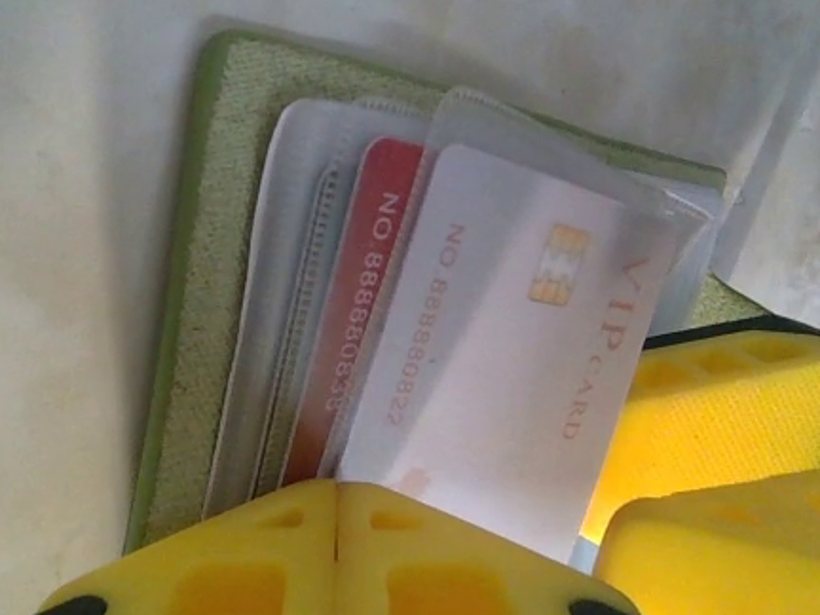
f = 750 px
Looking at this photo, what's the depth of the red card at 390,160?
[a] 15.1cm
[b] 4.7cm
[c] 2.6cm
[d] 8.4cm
d
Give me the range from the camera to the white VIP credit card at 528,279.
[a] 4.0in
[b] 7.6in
a
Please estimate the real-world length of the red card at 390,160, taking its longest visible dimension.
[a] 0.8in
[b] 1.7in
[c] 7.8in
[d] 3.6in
b
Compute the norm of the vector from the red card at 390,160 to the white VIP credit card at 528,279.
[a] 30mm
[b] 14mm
a
